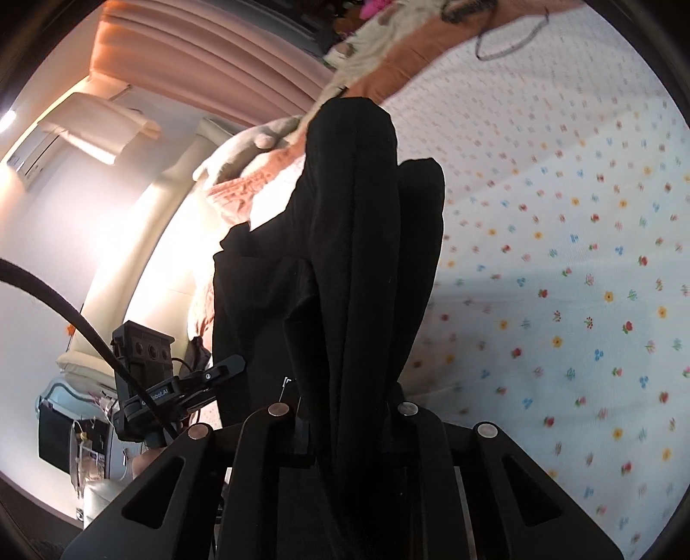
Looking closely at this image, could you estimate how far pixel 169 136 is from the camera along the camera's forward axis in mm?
1340

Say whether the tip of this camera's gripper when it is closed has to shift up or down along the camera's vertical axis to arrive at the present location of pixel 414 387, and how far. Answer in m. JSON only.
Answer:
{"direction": "down", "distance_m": 0.036}

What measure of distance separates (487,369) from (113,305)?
4.567 ft

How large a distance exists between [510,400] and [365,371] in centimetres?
14.0

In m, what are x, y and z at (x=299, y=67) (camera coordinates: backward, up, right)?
(-1.038, 1.200, -0.241)

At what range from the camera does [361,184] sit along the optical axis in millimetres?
76

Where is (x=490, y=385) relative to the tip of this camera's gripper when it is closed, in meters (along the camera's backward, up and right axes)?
(-0.040, -0.024, 0.101)

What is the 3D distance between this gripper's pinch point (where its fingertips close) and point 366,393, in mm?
57

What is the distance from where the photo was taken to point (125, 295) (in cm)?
98.7

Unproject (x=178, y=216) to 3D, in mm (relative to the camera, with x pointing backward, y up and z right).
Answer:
(-1207, 431, -875)

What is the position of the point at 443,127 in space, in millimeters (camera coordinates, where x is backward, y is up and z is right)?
(-325, 248, 141)

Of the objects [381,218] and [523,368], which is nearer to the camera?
[381,218]

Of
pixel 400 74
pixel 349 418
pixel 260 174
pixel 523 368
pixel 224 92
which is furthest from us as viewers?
pixel 224 92

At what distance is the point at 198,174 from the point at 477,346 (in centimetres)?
127.5

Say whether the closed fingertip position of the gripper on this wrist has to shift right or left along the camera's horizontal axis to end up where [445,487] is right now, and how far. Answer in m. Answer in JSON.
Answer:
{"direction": "right", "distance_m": 0.022}

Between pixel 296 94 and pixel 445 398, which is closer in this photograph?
pixel 445 398

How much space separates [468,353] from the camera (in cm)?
19.4

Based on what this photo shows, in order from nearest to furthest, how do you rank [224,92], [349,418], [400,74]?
[349,418], [400,74], [224,92]

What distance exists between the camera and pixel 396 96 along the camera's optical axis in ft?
1.616

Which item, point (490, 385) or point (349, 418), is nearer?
point (349, 418)

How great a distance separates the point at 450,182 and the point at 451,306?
0.149m

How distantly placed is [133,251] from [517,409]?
1495 mm

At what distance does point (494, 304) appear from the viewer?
192 millimetres

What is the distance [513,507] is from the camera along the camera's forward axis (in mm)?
40

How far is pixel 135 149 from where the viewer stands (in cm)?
117.2

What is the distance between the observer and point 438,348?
0.215 meters
